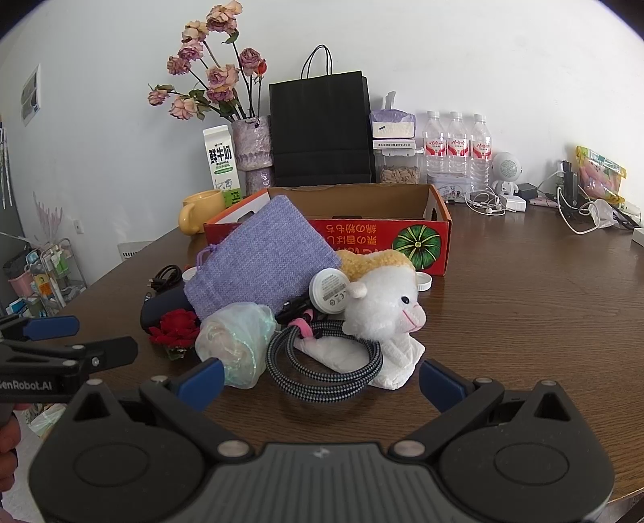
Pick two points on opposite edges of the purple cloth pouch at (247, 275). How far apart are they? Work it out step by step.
True size ~ 13.9 cm
Edges: (197, 314), (312, 227)
Apparent size = sqrt((312 - 197)**2 + (314 - 227)**2) = 144 px
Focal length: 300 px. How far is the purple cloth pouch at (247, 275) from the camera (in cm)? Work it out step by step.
Distance from the camera = focal length * true size / apparent size = 300 * 13.9 / 144 = 29.0 cm
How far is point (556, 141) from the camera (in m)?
0.570
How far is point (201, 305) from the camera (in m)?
0.275
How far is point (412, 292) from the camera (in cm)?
22.8
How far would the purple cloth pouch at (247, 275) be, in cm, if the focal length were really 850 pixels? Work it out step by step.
Distance from the camera = focal length * true size / apparent size = 850 * 13.9 / 144 = 82.0 cm
